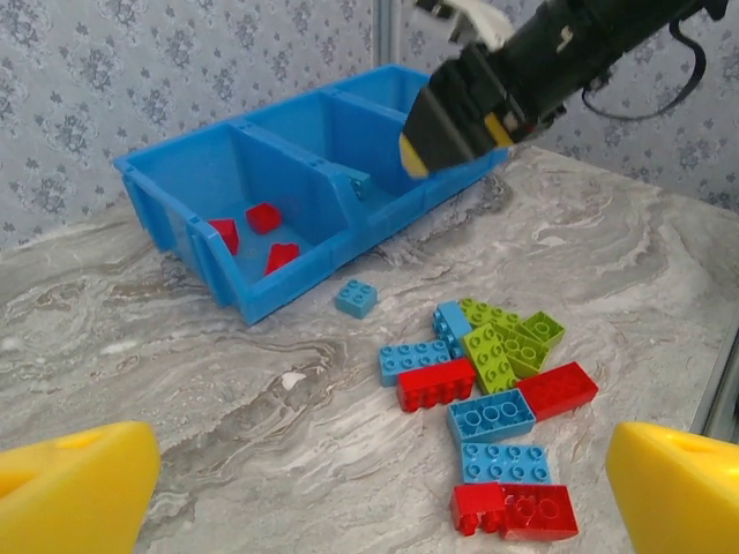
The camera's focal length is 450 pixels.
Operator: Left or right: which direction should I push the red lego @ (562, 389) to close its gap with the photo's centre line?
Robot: left
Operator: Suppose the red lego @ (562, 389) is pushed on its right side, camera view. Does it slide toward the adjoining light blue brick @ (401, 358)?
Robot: yes
